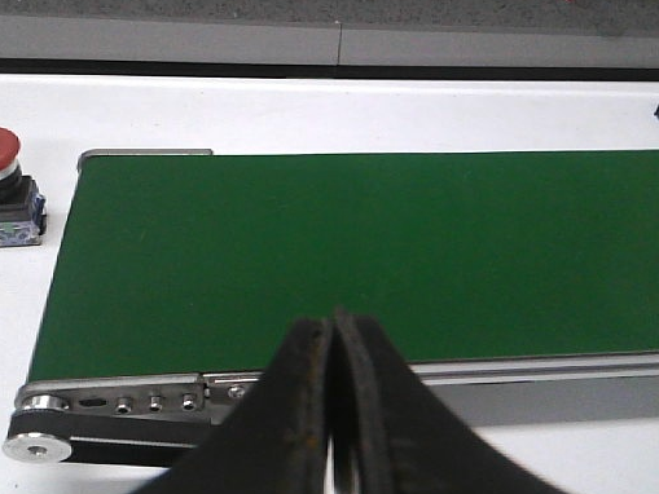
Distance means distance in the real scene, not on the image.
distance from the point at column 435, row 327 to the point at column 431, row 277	3cm
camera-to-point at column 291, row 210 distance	37cm
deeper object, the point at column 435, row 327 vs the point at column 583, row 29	The point at column 583, row 29
